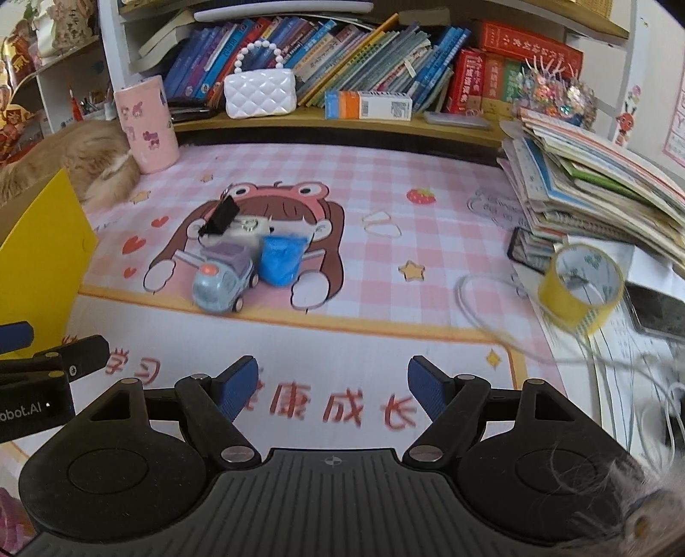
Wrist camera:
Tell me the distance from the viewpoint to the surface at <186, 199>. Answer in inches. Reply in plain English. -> The estimated depth of the surface at <186, 199> from the camera is 15.6 in.
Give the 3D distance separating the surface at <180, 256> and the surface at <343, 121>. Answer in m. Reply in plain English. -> As the crow flies, the surface at <180, 256> to the surface at <343, 121> is 0.343 m.
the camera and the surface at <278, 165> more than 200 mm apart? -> Yes
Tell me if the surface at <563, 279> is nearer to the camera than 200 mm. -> No
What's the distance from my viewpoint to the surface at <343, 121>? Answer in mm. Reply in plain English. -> The estimated depth of the surface at <343, 121> from the camera is 480 mm.
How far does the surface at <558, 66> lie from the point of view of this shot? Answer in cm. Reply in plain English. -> In this image, the depth of the surface at <558, 66> is roughly 33.9 cm.
